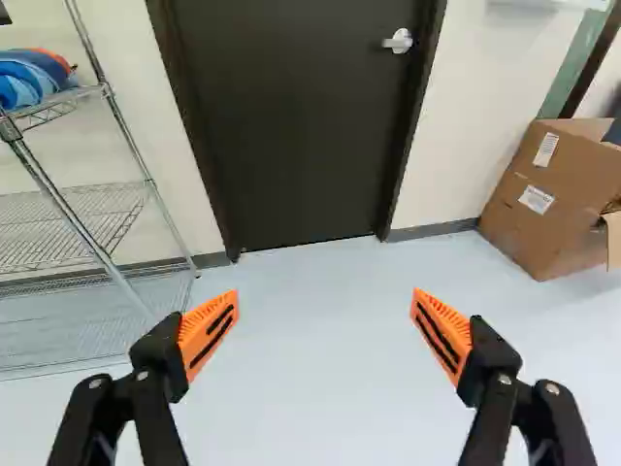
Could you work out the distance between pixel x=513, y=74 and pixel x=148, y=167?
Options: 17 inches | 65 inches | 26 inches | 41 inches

65 inches

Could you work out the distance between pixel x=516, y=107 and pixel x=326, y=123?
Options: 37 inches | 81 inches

37 inches

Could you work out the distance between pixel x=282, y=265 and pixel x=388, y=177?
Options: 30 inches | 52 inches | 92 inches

30 inches

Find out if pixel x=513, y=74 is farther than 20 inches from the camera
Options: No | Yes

Yes

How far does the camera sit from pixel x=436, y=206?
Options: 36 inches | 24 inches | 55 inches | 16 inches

55 inches

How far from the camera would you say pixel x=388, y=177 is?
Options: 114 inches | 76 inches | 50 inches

50 inches

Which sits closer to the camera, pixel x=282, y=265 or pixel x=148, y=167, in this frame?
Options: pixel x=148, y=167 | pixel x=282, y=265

pixel x=148, y=167

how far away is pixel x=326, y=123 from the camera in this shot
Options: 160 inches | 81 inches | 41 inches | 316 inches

41 inches

